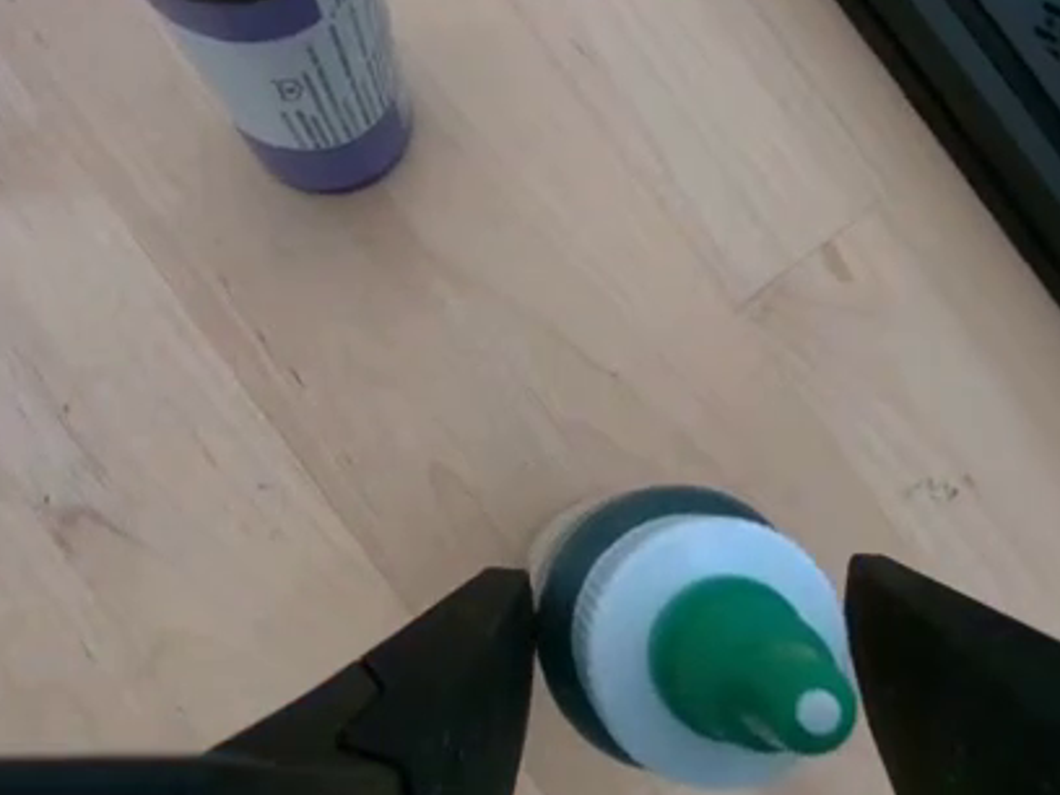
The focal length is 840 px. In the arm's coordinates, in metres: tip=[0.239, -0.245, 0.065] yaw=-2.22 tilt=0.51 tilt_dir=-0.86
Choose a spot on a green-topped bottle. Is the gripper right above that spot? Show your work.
Green-topped bottle: at (692, 632)
Going straight down, the gripper lands at: (693, 585)
Gap right in the image: about -0.006 m
Gap up in the image: about -0.003 m
Image right, in the arm's axes = (cos(yaw), sin(yaw)) = (cos(-2.22), sin(-2.22)) = (-0.605, -0.797)
Image up, in the arm's axes = (-sin(yaw), cos(yaw)) = (0.797, -0.605)
Move = gap right * image right + gap up * image up = -0.006 * (-0.605, -0.797) + (-0.003) * (0.797, -0.605) = (0.001, 0.007) m
Goal = tip + move = (0.239, -0.245) + (0.001, 0.007) = (0.240, -0.238) m
Length of the move = sqrt(0.001^2 + 0.007^2) = 0.007 m
Lined up (within 0.02 m)? 0.007 < 0.02, so yes
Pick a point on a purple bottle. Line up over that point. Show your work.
Purple bottle: at (284, 66)
Going straight down, the gripper lands at: (693, 585)
Gap right in the image: about -0.059 m
Gap up in the image: about 0.076 m
Image right, in the arm's axes = (cos(yaw), sin(yaw)) = (cos(-2.22), sin(-2.22)) = (-0.605, -0.797)
Image up, in the arm's axes = (-sin(yaw), cos(yaw)) = (0.797, -0.605)
Move = gap right * image right + gap up * image up = -0.059 * (-0.605, -0.797) + 0.076 * (0.797, -0.605) = (0.096, 0.001) m
Goal = tip + move = (0.239, -0.245) + (0.096, 0.001) = (0.335, -0.244) m
Length of the move = sqrt(0.096^2 + 0.001^2) = 0.096 m
Lined up before the move (within 0.02 m)? 0.096 >= 0.02, so no
